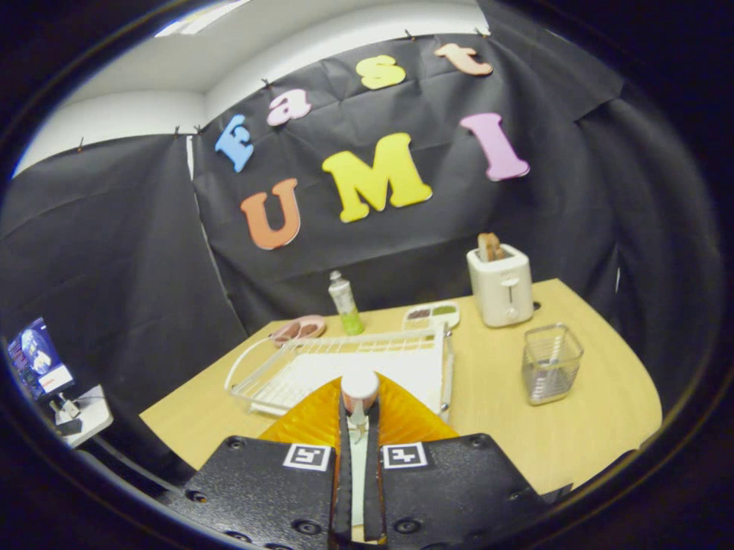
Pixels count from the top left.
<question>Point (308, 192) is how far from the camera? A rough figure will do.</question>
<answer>0.84 m</answer>
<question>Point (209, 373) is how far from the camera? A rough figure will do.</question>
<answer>0.62 m</answer>
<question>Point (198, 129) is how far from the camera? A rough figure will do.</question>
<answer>0.89 m</answer>
